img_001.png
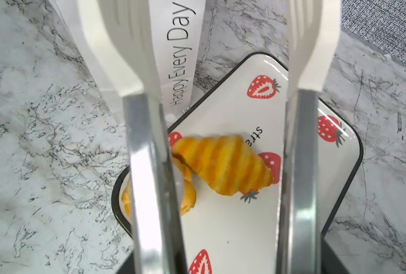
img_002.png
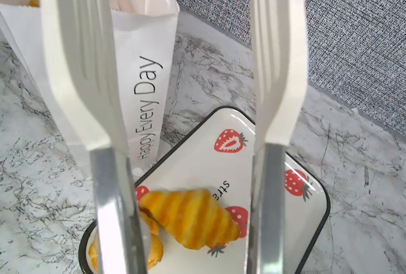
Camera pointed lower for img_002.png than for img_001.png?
No
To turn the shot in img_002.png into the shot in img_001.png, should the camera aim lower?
Yes
